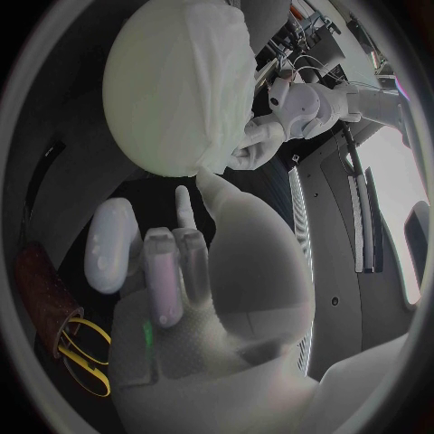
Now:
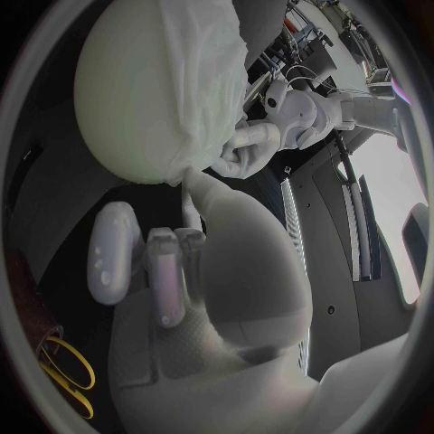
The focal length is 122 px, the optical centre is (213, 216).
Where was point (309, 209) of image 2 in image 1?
[317, 199]
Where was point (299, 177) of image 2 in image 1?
[307, 166]
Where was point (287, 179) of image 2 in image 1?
[295, 168]
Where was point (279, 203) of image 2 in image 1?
[287, 192]
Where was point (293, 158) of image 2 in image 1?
[300, 146]
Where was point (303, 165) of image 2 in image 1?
[311, 154]
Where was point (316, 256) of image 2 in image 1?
[322, 246]
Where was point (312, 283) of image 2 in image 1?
[317, 273]
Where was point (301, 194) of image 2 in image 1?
[309, 184]
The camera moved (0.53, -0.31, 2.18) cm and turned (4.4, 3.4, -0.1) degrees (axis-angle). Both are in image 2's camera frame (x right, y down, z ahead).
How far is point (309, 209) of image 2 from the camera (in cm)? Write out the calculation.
In image 1: (317, 199)
Lens distortion: too large to triangulate
Estimated depth ≈ 159.5 cm
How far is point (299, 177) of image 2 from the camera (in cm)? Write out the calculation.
In image 1: (307, 166)
Lens distortion: too large to triangulate
Estimated depth ≈ 215.4 cm
